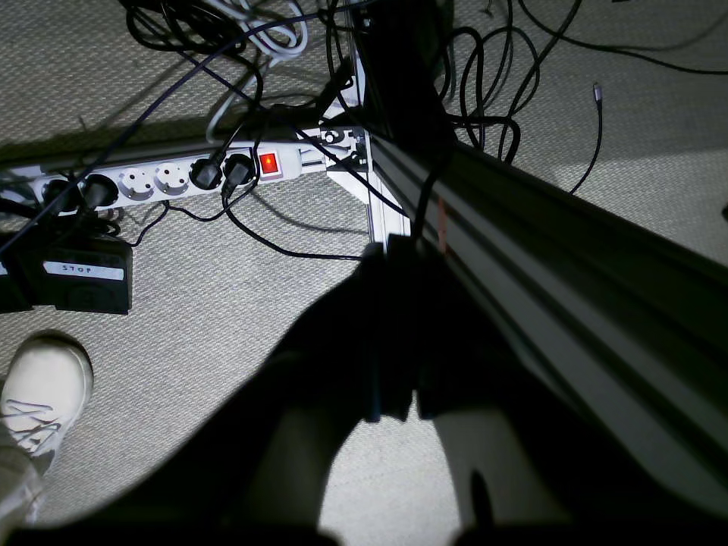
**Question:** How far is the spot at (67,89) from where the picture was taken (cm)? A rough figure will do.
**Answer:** around 45 centimeters

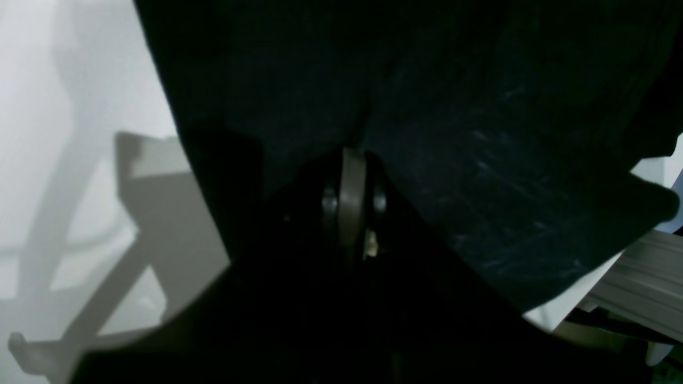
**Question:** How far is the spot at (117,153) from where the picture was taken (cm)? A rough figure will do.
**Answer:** around 10 centimeters

